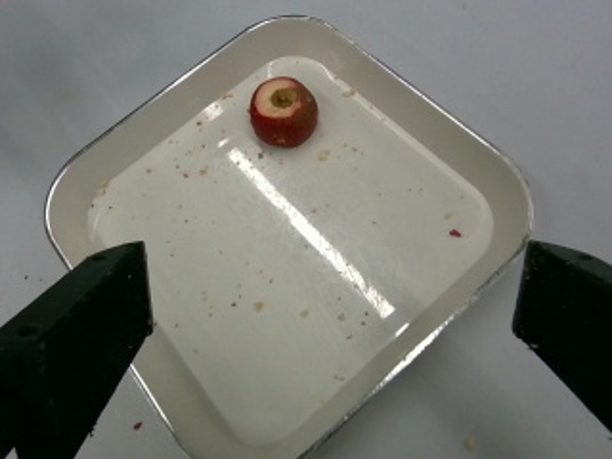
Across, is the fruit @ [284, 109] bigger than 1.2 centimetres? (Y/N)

Y.

